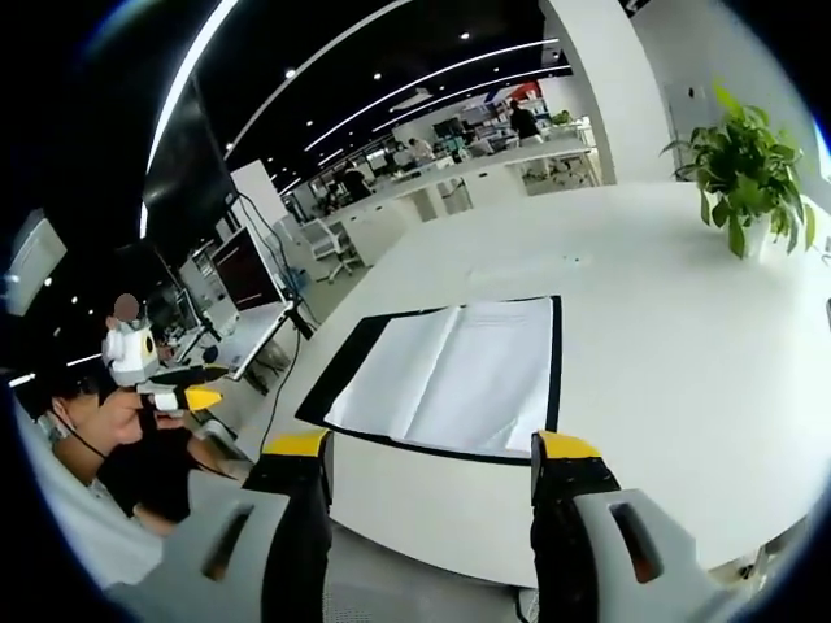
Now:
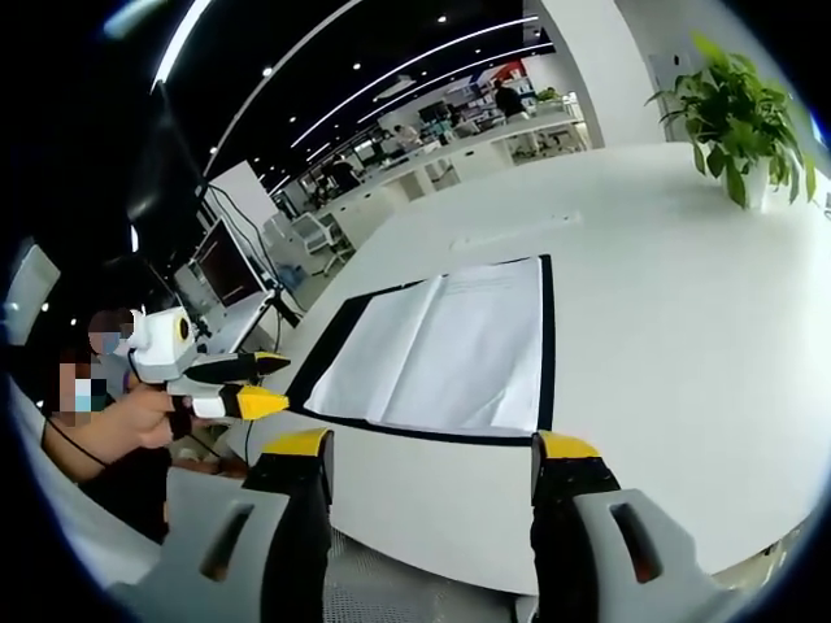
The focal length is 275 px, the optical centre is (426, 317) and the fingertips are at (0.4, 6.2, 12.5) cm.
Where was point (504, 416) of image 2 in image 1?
[517, 440]
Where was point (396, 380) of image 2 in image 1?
[418, 403]
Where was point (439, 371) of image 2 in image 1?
[458, 397]
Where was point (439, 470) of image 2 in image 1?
[456, 484]
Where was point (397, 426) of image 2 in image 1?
[420, 444]
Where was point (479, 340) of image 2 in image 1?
[496, 372]
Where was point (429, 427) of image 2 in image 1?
[449, 447]
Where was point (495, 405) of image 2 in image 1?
[508, 431]
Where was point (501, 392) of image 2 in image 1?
[514, 420]
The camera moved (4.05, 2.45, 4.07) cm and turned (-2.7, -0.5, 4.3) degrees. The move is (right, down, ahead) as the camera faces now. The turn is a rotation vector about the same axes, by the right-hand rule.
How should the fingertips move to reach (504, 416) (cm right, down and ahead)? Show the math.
Match in image 1: (517, 440)
Lens distortion: too large to triangulate
Depth by eye ≈ 25.1 cm
Right of the camera ≈ 7.6 cm
Down from the camera ≈ 9.8 cm
Offset = (right, down, depth) - fingertips = (7.6, 9.8, 25.1) - (0.4, 6.2, 12.5) = (7.2, 3.6, 12.6) cm
Is that point where the fingertips would close? no
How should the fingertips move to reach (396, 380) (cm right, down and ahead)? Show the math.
Match in image 1: (418, 403)
Lens distortion: small
Corrected for the turn = (418, 403) rotated by (2.7, 0.5, -4.3) degrees = (426, 389)
Disparity in x = 426 - 396 = 30 px
Pixels from centre = 426 - 426 = 0 px
Depth = (focal length × move right - pixels from centre × move ahead) / disparity = (275 × 4.05 - 0 × 4.07) / 30 = (1113.75 - 0) / 30 = 1113.75 / 30 = 37.1 cm
Right of the camera ≈ -4.2 cm
Down from the camera ≈ 8.8 cm
Offset = (right, down, depth) - fingertips = (-4.2, 8.8, 37.1) - (0.4, 6.2, 12.5) = (-4.6, 2.6, 24.6) cm
Is that point where the fingertips would close? no
